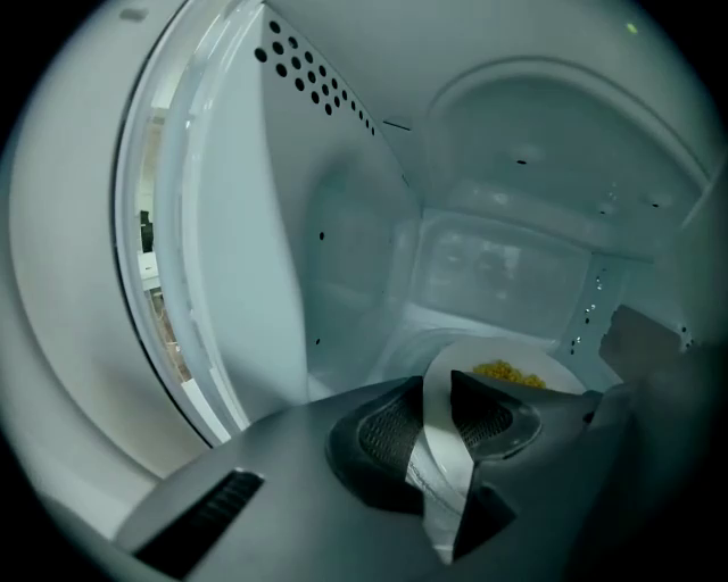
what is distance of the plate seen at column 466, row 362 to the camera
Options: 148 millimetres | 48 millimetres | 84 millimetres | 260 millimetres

148 millimetres

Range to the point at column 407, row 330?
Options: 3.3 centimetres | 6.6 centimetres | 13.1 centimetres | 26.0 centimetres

26.0 centimetres

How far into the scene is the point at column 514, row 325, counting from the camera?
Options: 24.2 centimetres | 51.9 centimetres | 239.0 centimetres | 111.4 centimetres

24.2 centimetres

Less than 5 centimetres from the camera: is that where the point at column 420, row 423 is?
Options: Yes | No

No

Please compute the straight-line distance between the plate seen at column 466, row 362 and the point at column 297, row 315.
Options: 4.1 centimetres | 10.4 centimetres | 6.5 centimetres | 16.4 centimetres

16.4 centimetres

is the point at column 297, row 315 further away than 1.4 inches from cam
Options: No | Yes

Yes

